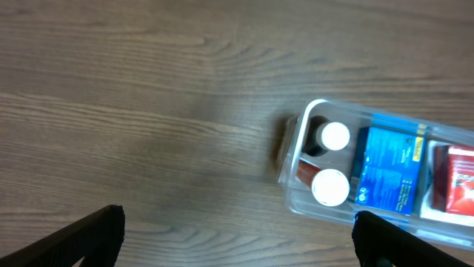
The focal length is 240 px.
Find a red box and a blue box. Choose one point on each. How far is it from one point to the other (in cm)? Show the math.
Red box: pixel (453, 166), depth ≈ 30.3 cm
Blue box: pixel (389, 150), depth ≈ 33.6 cm
Gap in the image plane ≈ 6.5 cm
Depth gap = 33.6 - 30.3 = 3.3 cm
Distance = sqrt(gap in the image plane^2 + depth gap^2) = sqrt(6.5^2 + 3.3^2) = 7.3 cm
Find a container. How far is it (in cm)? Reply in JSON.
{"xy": [460, 136], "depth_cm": 28.6}
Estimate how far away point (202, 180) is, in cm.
35.7
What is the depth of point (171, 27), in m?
0.35
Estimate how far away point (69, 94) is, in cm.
34.7
